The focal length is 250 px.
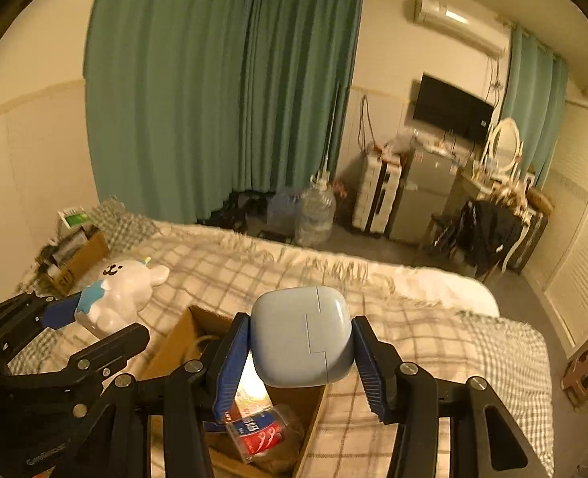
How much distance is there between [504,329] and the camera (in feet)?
1.299

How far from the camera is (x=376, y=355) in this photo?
0.279 feet

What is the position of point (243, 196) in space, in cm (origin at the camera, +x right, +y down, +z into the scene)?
(-47.8, -40.2, 228.2)

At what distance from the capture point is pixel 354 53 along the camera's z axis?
1606mm

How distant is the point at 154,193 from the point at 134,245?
73.0cm

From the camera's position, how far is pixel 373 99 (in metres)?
1.786

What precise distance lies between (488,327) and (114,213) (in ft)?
3.539

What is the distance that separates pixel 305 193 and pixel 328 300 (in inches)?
64.41

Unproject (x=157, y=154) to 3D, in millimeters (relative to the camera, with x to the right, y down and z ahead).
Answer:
(-733, -462, 1135)

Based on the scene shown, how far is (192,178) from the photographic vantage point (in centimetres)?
158.5

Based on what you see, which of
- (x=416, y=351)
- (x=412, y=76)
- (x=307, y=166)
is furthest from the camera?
(x=307, y=166)

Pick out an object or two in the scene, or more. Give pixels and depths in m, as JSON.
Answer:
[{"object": "bed", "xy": [422, 347], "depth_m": 0.341}, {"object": "toy", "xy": [121, 291], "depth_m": 0.117}, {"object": "pale blue rounded case", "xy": [299, 335], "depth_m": 0.101}]

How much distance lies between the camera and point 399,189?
1799mm

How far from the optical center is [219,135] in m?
1.803

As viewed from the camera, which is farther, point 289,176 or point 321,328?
point 289,176

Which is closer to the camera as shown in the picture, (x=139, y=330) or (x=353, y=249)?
(x=139, y=330)

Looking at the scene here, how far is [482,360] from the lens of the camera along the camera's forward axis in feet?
0.971

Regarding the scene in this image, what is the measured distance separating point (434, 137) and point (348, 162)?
2.764 ft
